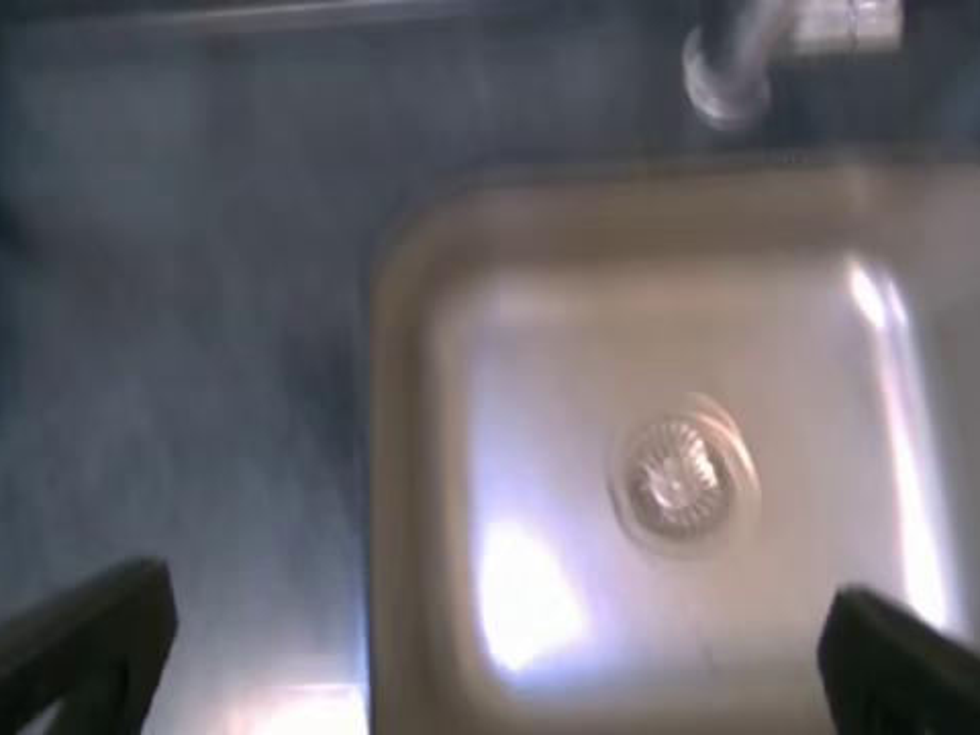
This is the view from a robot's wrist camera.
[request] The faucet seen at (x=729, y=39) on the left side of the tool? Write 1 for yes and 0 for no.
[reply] 0
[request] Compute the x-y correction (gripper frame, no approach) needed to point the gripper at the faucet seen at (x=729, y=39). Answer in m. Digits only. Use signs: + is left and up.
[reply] [-0.119, 0.065]
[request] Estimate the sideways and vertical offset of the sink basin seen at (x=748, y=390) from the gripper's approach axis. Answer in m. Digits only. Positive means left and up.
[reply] [-0.138, -0.113]
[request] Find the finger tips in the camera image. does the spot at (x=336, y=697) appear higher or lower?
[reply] lower
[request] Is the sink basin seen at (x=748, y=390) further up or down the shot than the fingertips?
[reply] up
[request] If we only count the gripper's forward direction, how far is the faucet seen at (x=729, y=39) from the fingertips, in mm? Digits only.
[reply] 335
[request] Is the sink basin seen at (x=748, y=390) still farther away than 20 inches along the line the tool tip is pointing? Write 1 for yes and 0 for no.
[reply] 0
